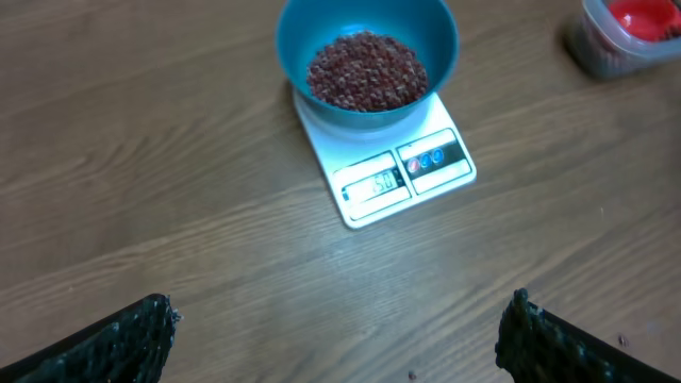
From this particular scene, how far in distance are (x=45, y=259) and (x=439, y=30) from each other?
46.6cm

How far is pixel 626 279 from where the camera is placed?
0.35m

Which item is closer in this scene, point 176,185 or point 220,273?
point 220,273

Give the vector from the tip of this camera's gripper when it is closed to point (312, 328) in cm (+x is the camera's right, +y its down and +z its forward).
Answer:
(-2.7, 9.9, 24.1)

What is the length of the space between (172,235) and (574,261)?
422 millimetres

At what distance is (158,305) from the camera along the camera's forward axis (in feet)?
0.29

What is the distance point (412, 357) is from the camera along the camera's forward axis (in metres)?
0.33

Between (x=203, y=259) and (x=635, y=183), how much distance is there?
0.48 m

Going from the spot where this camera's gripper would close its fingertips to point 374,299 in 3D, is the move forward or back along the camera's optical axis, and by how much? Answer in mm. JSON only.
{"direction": "forward", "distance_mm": 250}

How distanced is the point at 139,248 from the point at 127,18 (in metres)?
0.32

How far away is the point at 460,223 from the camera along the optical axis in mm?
369

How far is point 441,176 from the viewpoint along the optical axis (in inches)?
14.52

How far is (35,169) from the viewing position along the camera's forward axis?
0.39 m

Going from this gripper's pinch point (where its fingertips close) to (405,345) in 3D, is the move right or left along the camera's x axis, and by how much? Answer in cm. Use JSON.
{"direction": "right", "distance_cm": 6.3}

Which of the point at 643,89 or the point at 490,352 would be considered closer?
the point at 490,352

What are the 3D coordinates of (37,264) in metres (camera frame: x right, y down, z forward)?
(-0.314, 0.074, 0.354)

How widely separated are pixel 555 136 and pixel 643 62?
11.3 centimetres

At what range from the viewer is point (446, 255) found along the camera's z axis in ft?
1.18

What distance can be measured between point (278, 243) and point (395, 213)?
126 mm

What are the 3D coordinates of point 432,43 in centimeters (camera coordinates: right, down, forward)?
(9.4, -15.4, 35.5)

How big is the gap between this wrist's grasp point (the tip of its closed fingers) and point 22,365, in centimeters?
6.5

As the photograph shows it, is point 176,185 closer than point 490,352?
No

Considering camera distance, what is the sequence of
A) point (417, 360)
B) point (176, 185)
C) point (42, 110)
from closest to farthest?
point (417, 360), point (176, 185), point (42, 110)

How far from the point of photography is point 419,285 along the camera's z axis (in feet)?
1.15

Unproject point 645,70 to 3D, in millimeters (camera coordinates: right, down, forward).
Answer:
(384, -154, 432)

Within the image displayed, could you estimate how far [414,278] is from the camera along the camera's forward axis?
1.153 ft

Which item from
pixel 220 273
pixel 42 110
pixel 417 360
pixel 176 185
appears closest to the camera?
pixel 417 360
